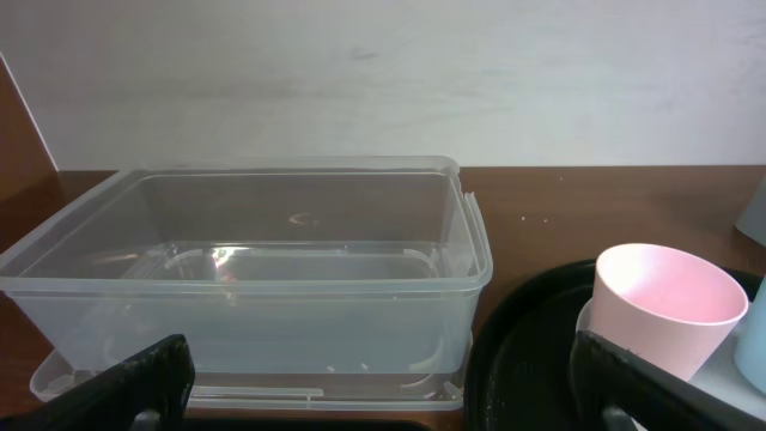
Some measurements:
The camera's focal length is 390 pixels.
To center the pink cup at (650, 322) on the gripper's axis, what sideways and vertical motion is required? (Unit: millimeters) Right by 154 millimeters; down by 80 millimeters
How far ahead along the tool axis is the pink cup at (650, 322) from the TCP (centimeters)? 10.2 centimeters
